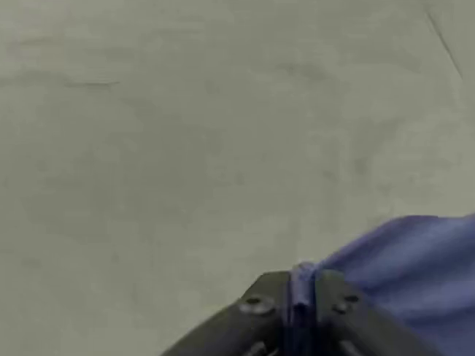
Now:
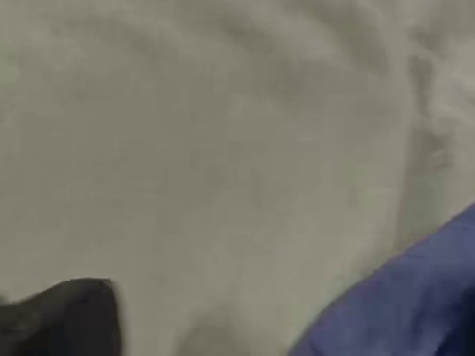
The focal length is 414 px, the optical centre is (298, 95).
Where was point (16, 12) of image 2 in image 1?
out of view
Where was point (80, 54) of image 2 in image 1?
[28, 303]
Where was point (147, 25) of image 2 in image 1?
[73, 288]
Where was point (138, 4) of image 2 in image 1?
[66, 262]
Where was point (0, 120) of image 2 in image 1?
out of view
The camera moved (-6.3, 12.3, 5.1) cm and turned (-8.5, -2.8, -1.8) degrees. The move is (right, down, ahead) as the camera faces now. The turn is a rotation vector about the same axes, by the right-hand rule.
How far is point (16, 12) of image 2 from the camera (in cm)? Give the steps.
In image 1: out of view, so can't triangulate
Depth by eye ≈ 24.2 cm
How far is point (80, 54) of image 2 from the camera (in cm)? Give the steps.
In image 1: (28, 303)
Lens distortion: too large to triangulate
Depth by eye ≈ 19.7 cm
